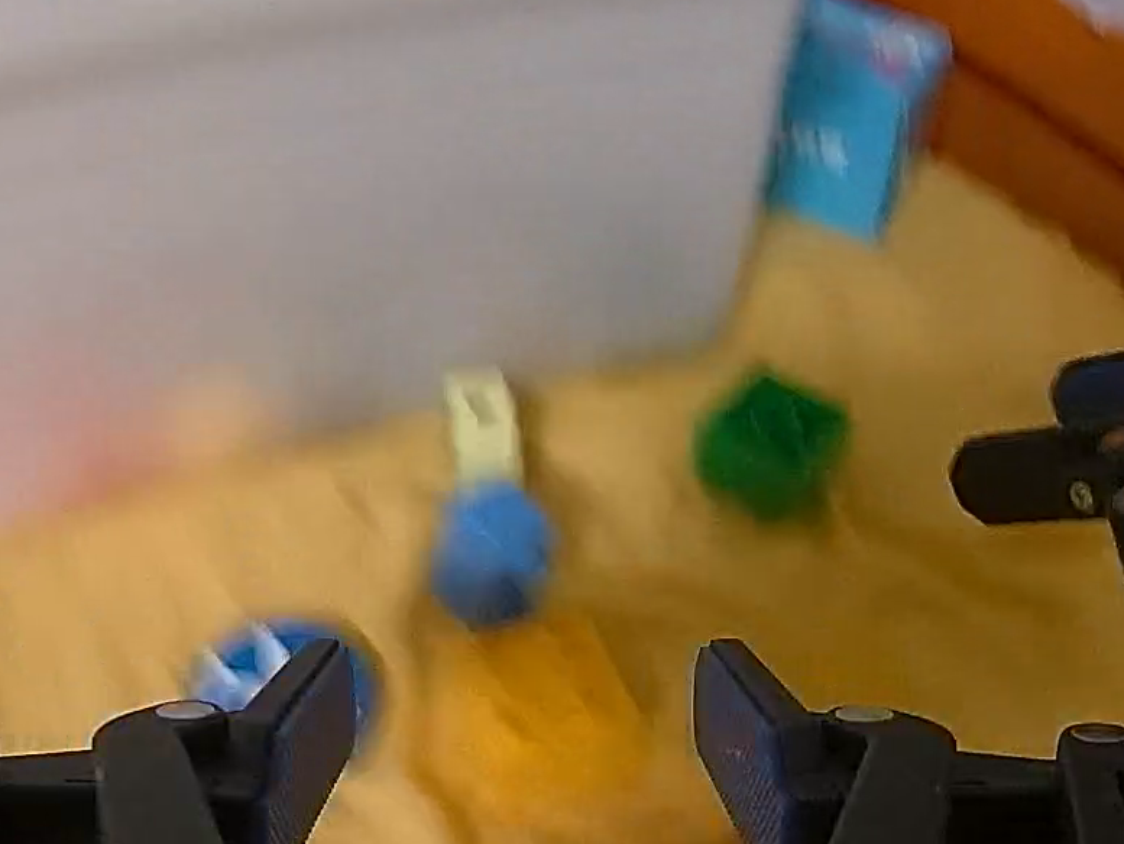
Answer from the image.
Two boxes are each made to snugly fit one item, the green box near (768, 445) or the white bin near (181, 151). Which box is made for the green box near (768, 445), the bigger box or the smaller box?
the smaller box

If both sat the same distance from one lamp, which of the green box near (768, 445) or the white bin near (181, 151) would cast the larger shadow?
the white bin

